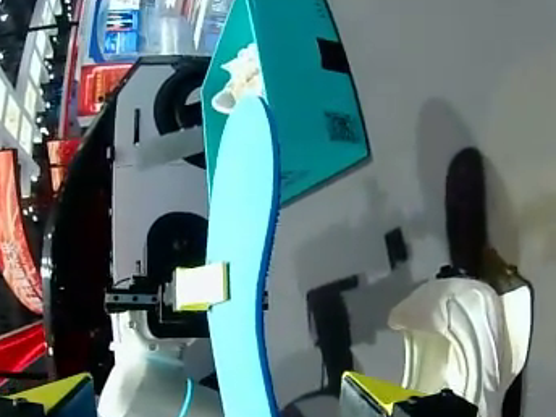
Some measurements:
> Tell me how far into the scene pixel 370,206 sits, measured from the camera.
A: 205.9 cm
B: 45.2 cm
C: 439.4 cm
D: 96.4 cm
B
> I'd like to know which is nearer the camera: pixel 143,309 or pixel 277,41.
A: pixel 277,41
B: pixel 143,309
B
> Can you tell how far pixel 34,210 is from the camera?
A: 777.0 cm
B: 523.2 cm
B
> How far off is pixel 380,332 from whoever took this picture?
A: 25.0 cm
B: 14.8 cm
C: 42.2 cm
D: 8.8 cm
C
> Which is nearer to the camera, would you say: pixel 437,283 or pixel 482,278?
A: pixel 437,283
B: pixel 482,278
A
